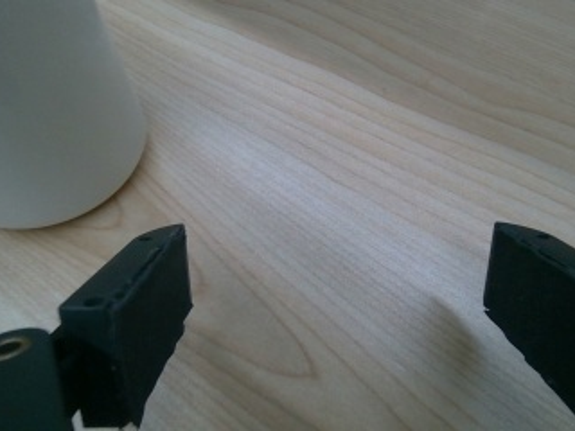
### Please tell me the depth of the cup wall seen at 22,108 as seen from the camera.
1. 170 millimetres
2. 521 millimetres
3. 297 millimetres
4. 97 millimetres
4

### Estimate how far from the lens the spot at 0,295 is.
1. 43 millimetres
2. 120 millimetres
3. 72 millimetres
2

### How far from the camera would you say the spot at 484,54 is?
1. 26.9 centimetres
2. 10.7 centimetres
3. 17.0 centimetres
3

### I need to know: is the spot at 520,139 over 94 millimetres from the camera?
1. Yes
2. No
1

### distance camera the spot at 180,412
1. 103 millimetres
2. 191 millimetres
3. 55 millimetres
1

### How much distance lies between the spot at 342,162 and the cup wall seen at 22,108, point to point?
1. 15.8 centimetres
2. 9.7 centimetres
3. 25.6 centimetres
2

